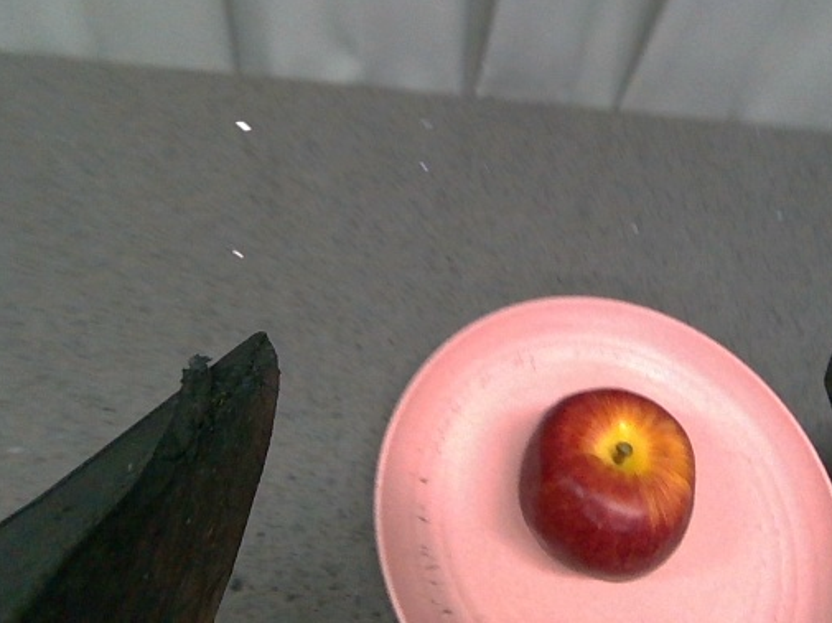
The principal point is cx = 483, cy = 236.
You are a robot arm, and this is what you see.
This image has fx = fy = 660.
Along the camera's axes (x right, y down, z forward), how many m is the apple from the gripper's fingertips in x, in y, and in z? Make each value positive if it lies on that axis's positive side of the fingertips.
(0.040, 0.081, 0.163)
